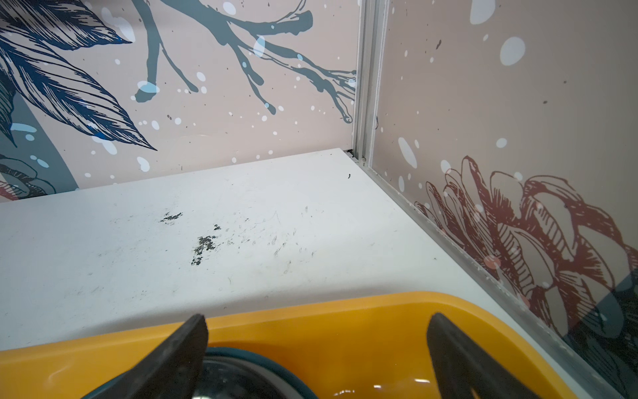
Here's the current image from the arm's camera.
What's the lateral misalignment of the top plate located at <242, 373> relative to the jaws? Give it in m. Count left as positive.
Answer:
0.039
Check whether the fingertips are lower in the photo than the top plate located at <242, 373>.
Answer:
no
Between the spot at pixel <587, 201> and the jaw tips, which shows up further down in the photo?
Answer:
the jaw tips
